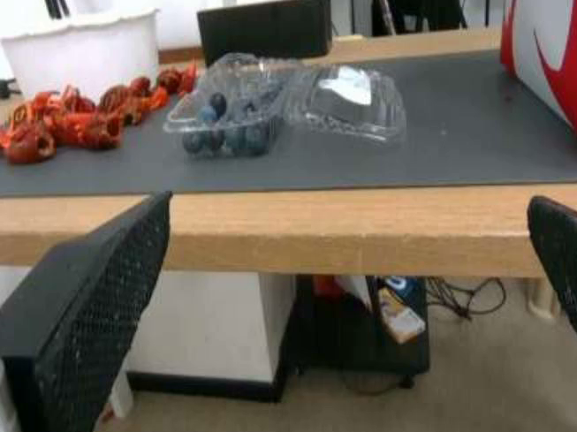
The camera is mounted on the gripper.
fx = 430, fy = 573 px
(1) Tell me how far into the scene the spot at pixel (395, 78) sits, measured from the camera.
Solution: roughly 534 millimeters
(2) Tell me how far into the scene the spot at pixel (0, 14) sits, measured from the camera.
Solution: roughly 1051 millimeters
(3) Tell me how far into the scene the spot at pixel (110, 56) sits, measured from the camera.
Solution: roughly 596 millimeters
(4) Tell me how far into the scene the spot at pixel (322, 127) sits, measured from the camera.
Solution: roughly 356 millimeters
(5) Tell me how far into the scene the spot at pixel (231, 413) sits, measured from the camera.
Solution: roughly 1242 millimeters
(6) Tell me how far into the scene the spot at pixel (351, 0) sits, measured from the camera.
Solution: roughly 1855 millimeters
